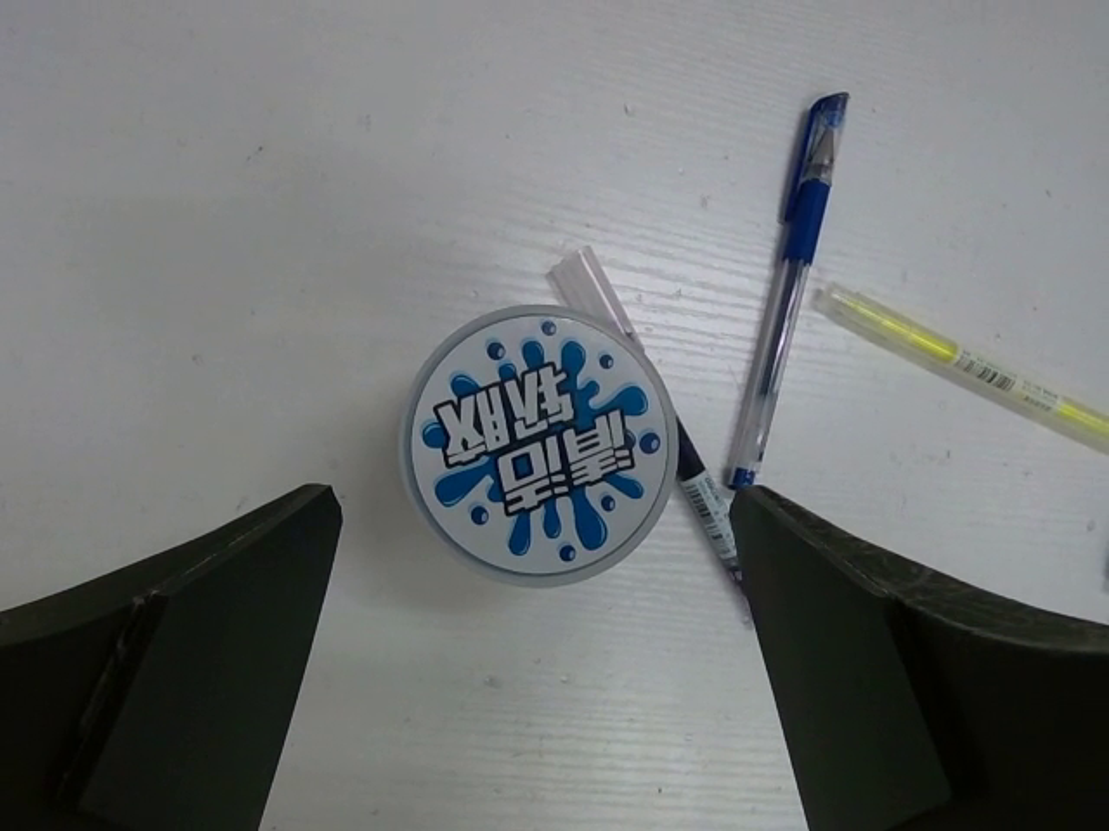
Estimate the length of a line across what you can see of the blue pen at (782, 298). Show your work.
True span: about 14.4 cm
Opposite edges: (738, 488), (831, 95)
Span in pixels = sqrt((831 - 738)^2 + (488 - 95)^2) = 404 px
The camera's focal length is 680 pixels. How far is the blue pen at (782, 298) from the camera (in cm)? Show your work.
Distance from the camera = focal length * true span / span in pixels = 680 * 14.4 / 404 = 24.2 cm
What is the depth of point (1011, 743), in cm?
6.0
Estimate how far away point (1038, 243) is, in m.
0.262
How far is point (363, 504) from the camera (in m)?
0.208
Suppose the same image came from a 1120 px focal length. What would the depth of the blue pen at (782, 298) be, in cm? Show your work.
Distance from the camera = focal length * true span / span in pixels = 1120 * 14.4 / 404 = 39.9 cm
